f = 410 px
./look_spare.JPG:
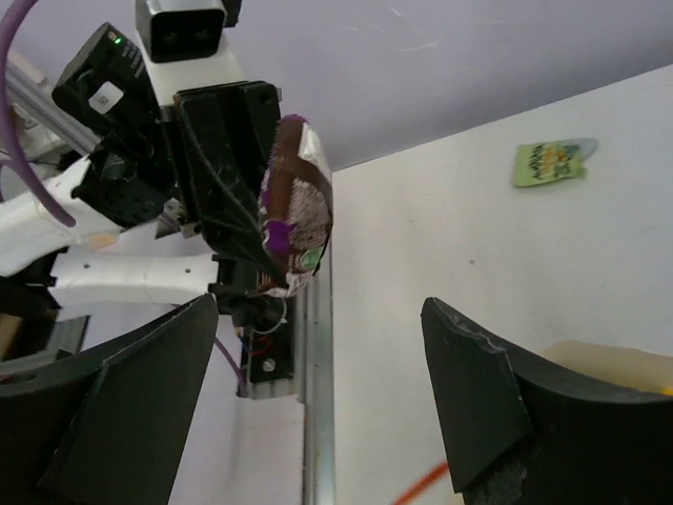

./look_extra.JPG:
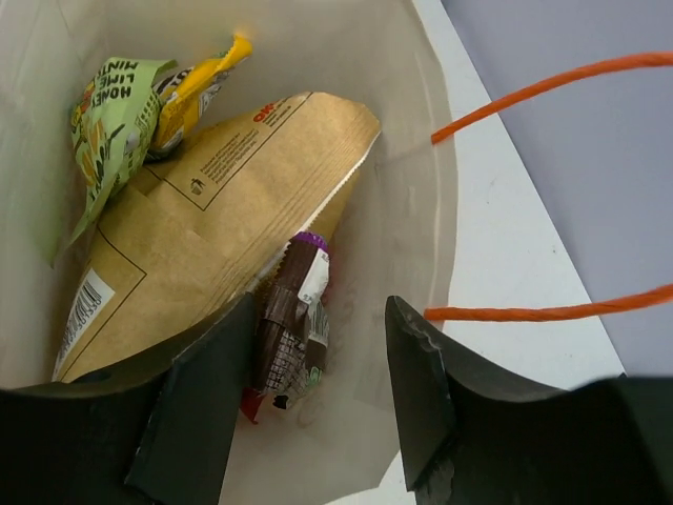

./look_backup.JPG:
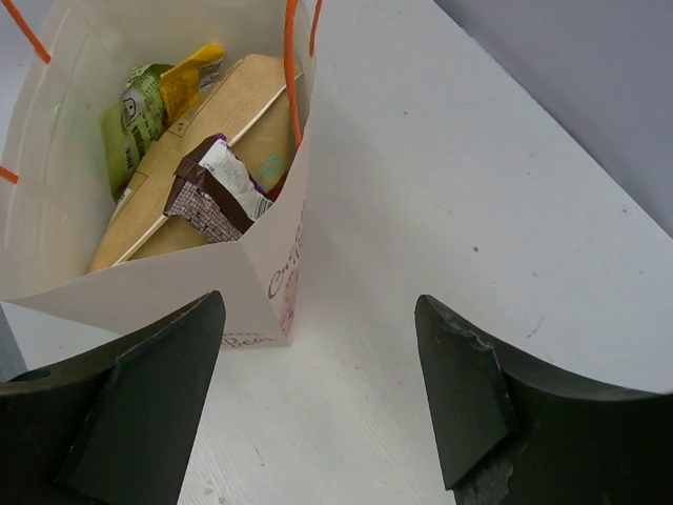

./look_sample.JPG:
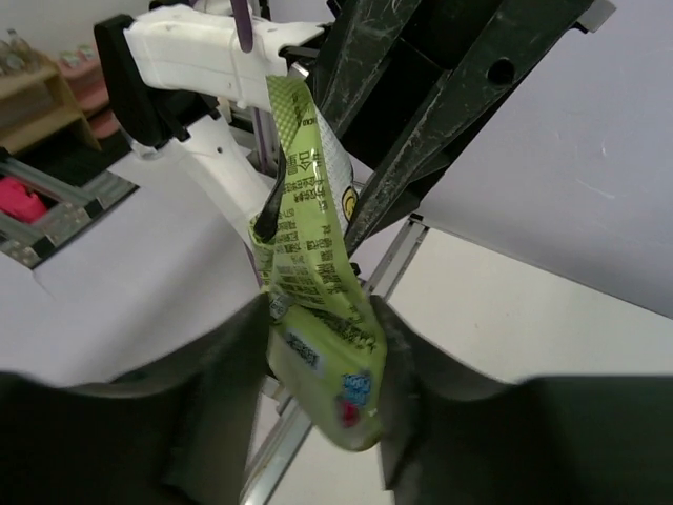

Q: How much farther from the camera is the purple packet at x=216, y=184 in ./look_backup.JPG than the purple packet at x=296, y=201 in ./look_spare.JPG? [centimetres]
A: 5.0
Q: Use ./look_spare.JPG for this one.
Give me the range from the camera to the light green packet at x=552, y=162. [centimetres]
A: 57.5
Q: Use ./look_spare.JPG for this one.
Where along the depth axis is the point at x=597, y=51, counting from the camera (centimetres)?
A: 62.3
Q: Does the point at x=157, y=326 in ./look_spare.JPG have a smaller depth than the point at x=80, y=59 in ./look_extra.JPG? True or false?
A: True
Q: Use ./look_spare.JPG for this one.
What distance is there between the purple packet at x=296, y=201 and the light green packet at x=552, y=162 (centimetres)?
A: 51.6
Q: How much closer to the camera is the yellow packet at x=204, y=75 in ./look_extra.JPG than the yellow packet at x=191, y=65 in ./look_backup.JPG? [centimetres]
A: 11.0
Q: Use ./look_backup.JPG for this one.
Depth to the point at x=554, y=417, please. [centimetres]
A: 6.0
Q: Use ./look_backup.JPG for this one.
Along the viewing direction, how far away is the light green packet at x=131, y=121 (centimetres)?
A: 27.8
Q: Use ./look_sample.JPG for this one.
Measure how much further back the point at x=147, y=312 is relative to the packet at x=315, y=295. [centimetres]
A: 51.9
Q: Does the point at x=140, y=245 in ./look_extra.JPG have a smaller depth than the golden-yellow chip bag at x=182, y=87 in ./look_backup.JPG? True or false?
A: True
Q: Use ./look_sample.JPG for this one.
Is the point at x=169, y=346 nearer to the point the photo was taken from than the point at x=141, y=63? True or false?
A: False
